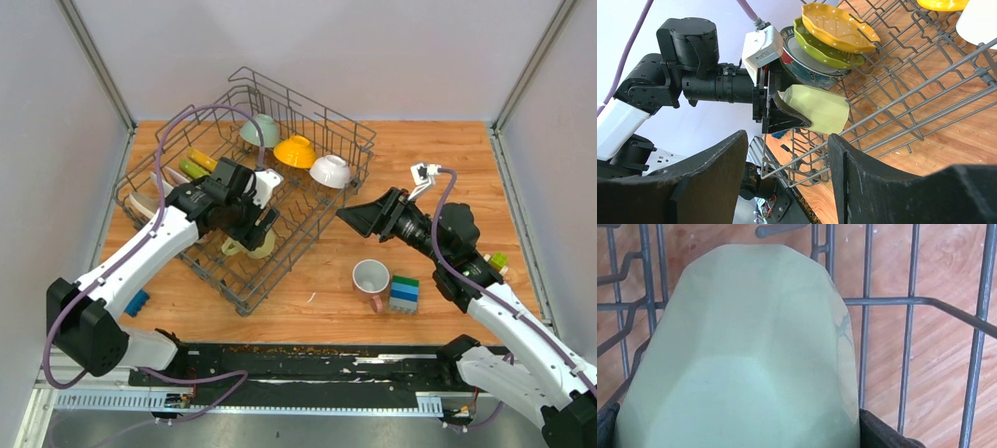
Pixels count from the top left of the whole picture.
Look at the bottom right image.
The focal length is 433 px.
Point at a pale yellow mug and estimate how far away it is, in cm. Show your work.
Pixel: (742, 350)
Edge pixels: (619, 410), (860, 428)
Apparent span = sqrt((860 - 619)**2 + (428 - 410)**2) = 242 px
Actual span ~ 6.8 cm
Distance from the camera = focal length * actual span / apparent span = 433 * 6.8 / 242 = 12.2 cm
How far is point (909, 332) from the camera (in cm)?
28.6
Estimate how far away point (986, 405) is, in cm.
30.1
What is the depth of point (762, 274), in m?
0.148
